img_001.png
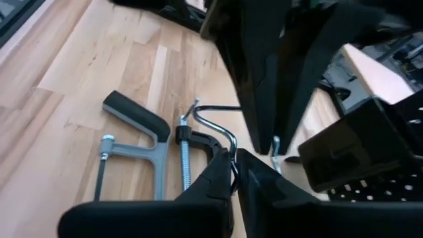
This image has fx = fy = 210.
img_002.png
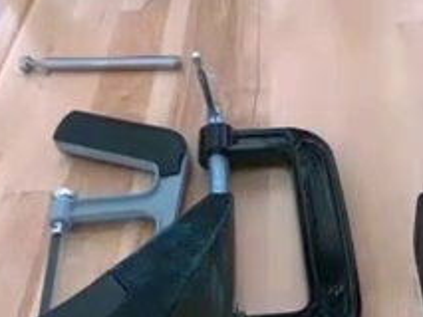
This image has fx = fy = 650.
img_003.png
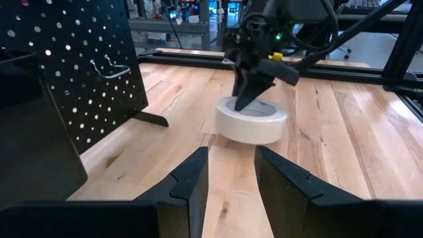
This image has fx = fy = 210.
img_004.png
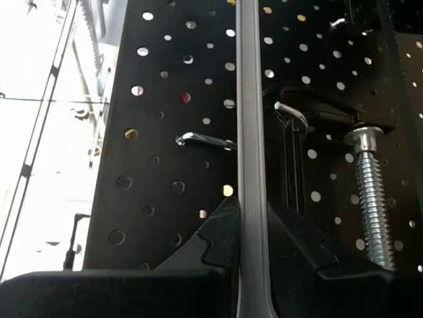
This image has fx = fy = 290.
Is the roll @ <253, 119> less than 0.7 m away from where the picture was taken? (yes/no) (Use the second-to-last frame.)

yes

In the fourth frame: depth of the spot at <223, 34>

I'd estimate 0.175 m.

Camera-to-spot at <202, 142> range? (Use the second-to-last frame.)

Maybe 0.361 m.

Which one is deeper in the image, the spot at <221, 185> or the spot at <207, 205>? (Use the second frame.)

That's the spot at <221, 185>.

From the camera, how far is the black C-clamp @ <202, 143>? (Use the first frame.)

Around 0.315 m.

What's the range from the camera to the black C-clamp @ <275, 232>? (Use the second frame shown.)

0.368 m from the camera.

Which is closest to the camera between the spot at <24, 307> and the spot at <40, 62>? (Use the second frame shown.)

It's the spot at <24, 307>.

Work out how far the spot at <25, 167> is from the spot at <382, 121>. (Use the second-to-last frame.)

approx 0.535 m

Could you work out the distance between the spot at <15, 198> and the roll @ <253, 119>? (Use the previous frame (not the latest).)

Roughly 0.262 m.

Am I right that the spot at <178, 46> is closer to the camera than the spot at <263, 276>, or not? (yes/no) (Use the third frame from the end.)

no

